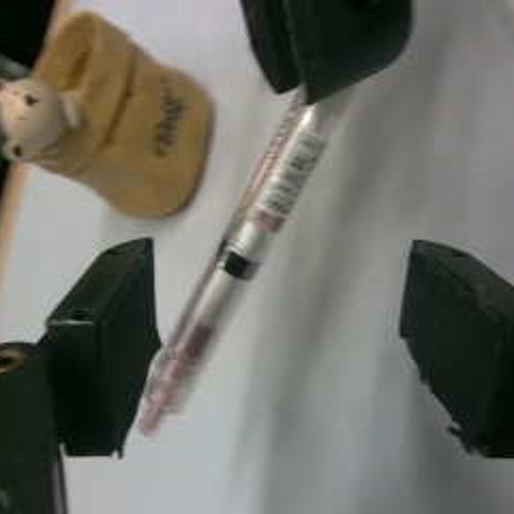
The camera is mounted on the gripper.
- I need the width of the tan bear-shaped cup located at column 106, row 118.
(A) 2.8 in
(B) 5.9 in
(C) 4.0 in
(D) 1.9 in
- (A)
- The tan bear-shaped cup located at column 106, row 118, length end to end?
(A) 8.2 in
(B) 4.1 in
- (B)
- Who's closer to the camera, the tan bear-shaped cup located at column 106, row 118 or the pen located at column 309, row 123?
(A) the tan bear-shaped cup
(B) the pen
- (B)
